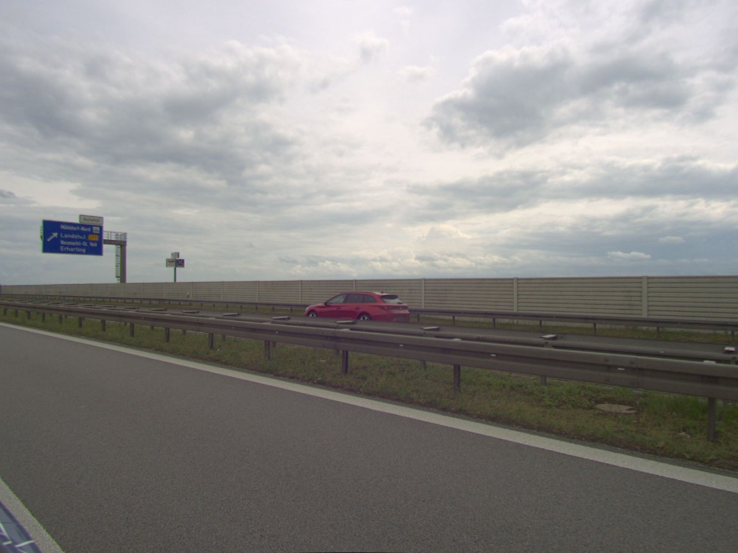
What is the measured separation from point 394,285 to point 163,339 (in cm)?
1503

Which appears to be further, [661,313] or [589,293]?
[589,293]

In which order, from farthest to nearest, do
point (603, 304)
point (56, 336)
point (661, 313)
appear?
point (603, 304) → point (661, 313) → point (56, 336)

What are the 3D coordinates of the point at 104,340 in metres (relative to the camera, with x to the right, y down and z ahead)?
(-6.99, 1.66, 11.92)

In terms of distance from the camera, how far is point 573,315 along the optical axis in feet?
57.6

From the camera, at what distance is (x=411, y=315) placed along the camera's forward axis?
15306 millimetres

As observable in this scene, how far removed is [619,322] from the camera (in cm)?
1661

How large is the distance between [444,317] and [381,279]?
40.1 ft

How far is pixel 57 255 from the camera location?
160 feet

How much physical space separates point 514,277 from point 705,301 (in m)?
6.85

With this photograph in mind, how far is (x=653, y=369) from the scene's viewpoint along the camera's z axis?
444 cm

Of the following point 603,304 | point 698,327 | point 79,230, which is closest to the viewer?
point 698,327

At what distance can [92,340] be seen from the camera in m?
12.0

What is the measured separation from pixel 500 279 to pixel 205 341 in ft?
46.6

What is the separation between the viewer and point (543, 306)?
20120 mm

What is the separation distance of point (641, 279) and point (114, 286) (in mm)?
52240

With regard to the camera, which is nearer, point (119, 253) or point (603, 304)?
point (603, 304)

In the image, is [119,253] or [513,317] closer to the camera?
[513,317]

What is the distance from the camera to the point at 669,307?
56.3ft

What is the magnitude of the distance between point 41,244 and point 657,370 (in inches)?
2248

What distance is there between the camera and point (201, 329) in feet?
30.9

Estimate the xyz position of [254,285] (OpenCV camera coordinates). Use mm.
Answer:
(-8654, 661, 34358)

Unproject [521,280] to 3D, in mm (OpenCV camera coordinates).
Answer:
(6768, 173, 20759)
